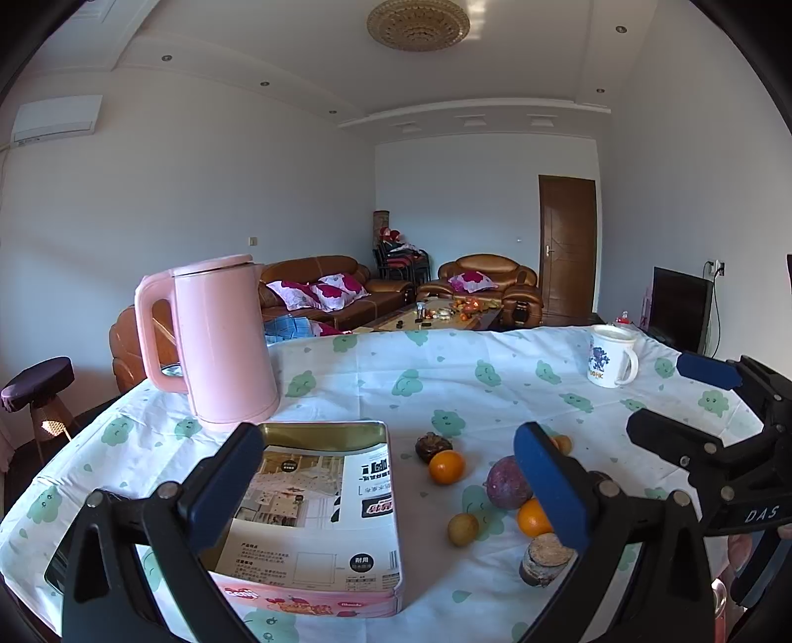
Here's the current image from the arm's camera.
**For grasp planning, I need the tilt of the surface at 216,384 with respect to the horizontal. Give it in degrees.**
roughly 83 deg

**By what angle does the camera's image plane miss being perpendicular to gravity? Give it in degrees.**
roughly 75 deg

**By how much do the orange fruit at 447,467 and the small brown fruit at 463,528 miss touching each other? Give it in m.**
roughly 0.06 meters

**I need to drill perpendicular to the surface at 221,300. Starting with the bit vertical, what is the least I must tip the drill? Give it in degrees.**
roughly 89 deg

